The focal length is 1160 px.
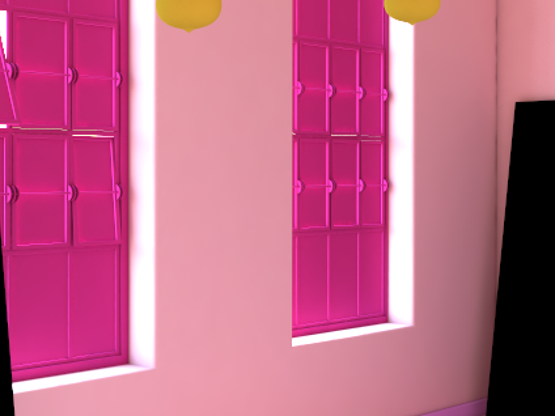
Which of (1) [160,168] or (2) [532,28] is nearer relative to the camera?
(1) [160,168]

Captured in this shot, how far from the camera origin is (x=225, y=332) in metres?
6.31

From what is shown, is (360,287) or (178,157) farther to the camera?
(360,287)

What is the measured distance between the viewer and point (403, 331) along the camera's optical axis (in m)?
7.59

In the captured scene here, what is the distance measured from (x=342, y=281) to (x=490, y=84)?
6.40 ft

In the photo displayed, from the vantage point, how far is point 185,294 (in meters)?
6.06

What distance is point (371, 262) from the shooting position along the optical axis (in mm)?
7679

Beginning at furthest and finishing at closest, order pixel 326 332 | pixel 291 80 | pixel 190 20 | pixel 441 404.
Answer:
pixel 441 404 → pixel 326 332 → pixel 291 80 → pixel 190 20

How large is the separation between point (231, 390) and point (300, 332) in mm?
885

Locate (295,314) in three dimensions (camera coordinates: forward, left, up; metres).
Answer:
(7.09, -0.10, -0.65)

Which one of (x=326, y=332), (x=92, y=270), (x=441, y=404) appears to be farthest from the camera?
(x=441, y=404)

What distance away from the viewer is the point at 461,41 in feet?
26.4

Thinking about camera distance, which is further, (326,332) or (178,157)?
(326,332)

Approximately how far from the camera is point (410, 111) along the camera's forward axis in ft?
25.1

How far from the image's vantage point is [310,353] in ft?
22.5

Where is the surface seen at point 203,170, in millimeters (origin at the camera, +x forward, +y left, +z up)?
(6140, 393, 198)

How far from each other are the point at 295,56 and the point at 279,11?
0.51 m

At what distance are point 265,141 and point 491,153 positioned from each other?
2441mm

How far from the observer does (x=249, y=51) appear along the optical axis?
21.0ft

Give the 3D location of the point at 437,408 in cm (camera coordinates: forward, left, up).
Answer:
(791, -106, -134)

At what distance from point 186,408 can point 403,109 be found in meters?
2.67

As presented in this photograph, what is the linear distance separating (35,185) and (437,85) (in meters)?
3.26

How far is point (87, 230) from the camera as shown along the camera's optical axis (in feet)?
19.0
